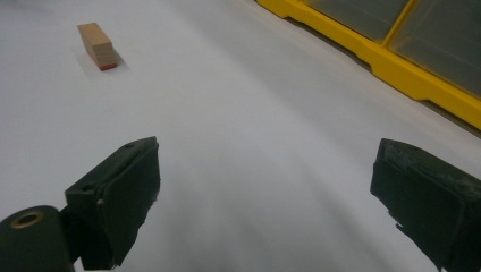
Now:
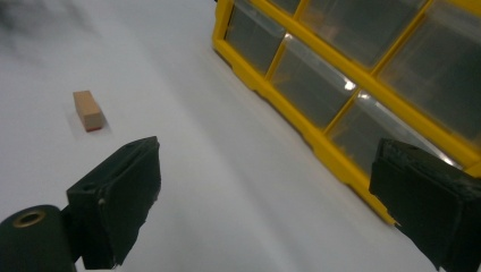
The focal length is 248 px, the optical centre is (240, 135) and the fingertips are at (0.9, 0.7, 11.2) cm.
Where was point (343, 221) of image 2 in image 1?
[429, 141]
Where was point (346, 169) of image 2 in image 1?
[423, 80]
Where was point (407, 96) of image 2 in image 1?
out of view
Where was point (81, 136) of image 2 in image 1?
[95, 76]
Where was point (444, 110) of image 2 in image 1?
out of view
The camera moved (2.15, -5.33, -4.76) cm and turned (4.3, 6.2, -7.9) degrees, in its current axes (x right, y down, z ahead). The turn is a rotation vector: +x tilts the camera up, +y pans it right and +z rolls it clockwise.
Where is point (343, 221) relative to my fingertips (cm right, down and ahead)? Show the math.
Match in image 1: (429, 141)
Lens distortion: small
Without the rotation = (429, 141) rotated by (-4.3, -6.2, 7.9) degrees = (387, 181)
Disparity in x = 387 − 343 = 44 px
Pixels from centre = 387 − 240 = 147 px
Depth = (focal length × move right − pixels from centre × move ahead) / disparity = (248 × 2.15 − 147 × (-4.76)) / 44 = (533.2 − (-699.72)) / 44 = 1232.92 / 44 = 28.0 cm
Right of the camera = (x − centre x) × depth / focal length = (343 − 240) × 28.0 / 248 = 11.6 cm
Down from the camera = (y − centre y) × depth / focal length = (221 − 135) × 28.0 / 248 = 9.7 cm
Offset = (right, down, depth) − fingertips = (11.6, 9.7, 28.0) − (0.9, 0.7, 11.2) = (10.7, 9.0, 16.8) cm
Would closing now pinch that exact spot? no
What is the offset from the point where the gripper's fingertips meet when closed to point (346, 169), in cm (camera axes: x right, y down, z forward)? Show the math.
Match in image 1: (423, 80)
Lens distortion: small
Without the rotation = (423, 80) rotated by (-4.3, -6.2, 7.9) degrees = (387, 124)
Disparity in y = 124 − 169 = -45 px
Pixels from centre = 124 − 135 = -11 px
Depth = (focal length × move down − pixels from centre × move ahead) / disparity = (248 × (-5.33) − (-11) × (-4.76)) / (-45) = (-1321.84 − 52.36) / (-45) = -1374.2 / (-45) = 30.5 cm
Right of the camera ≈ 13.2 cm
Down from the camera ≈ 4.2 cm
Offset = (right, down, depth) − fingertips = (13.2, 4.2, 30.5) − (0.9, 0.7, 11.2) = (12.3, 3.5, 19.3) cm
Would closing now pinch that exact spot? no
